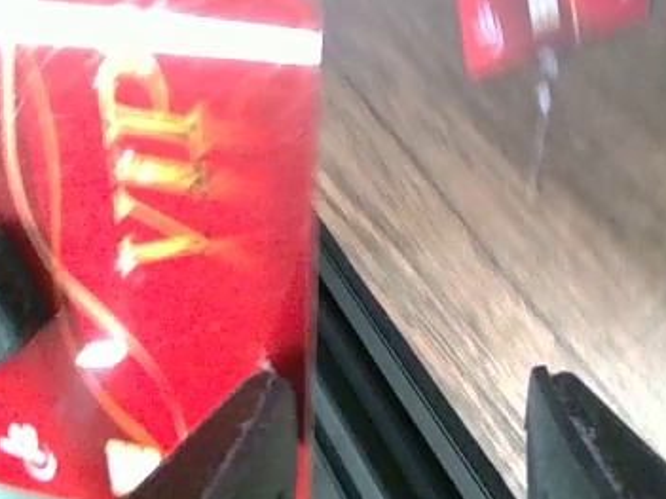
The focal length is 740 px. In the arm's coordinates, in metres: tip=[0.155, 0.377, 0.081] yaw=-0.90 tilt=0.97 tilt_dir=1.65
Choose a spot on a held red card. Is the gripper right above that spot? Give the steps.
Held red card: pixel (137, 245)
Spot straight below the gripper: (410, 417)
Gap right in the image ≈ -0.018 m
Gap up in the image ≈ 0.022 m
Image right, in the arm's axes = (cos(yaw), sin(yaw)) = (cos(-0.90), sin(-0.90)) = (0.622, -0.783)
Image up, in the arm's axes = (-sin(yaw), cos(yaw)) = (0.783, 0.622)
Move = gap right × image right + gap up × image up = -0.018 × (0.622, -0.783) + 0.022 × (0.783, 0.622) = (0.006, 0.028) m
Target = tip + move = (0.155, 0.377) + (0.006, 0.028) = (0.161, 0.405) m
Length of the move = √(0.006² + 0.028²) = 0.029 m
Lined up (within 0.02 m)? 0.029 ≥ 0.02, so no
